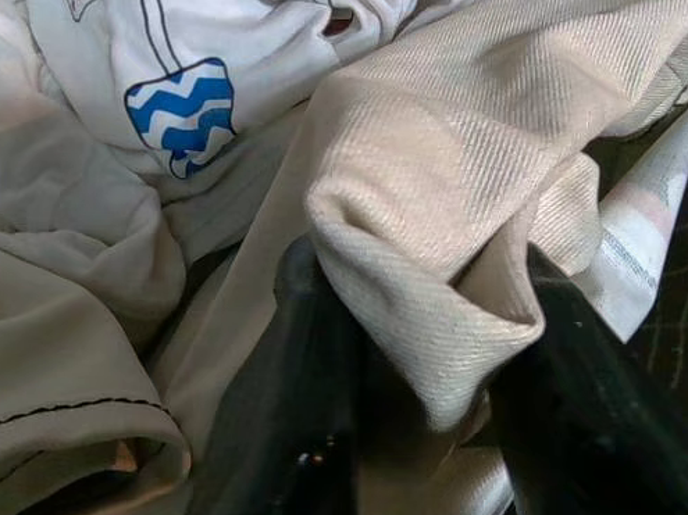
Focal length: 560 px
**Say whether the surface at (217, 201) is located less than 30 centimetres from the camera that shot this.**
Yep.

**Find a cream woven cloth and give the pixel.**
(510, 164)

